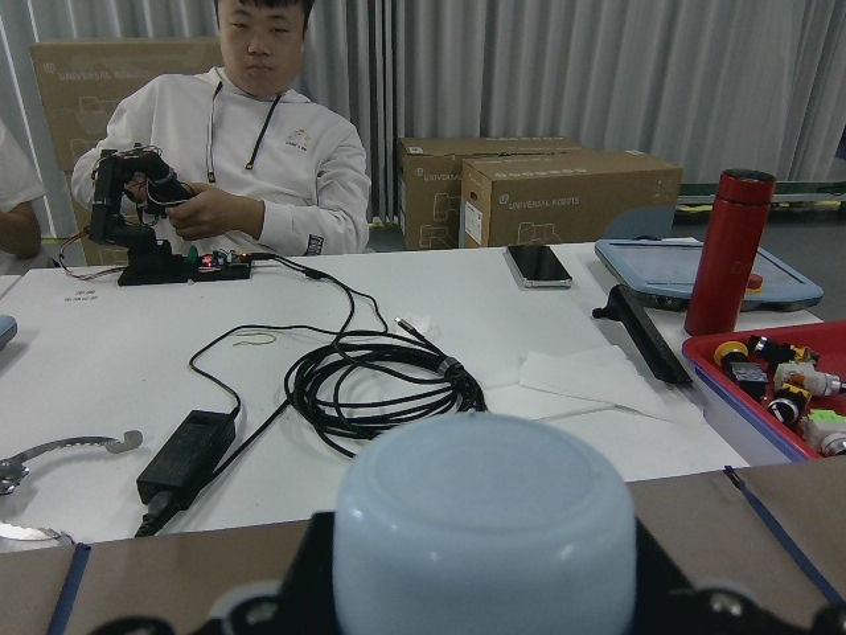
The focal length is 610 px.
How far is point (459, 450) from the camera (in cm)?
12.3
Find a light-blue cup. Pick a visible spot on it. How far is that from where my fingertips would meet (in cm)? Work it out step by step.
Where the fingertips would meet: at (470, 539), depth: about 16.0 cm
Light-blue cup: at (483, 523), depth: about 10.3 cm
Ahead = object depth - fingertip depth = 10.3 - 16.0 = -5.7 cm
Right of the fingertips: about -0.2 cm
Down from the fingertips: about -2.3 cm
Straight-line distance = sqrt(ahead^2 + right^2 + down^2) = sqrt((-5.7)^2 + (-0.2)^2 + (-2.3)^2) = 6.1 cm
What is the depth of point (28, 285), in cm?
95.2
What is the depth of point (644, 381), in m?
0.734
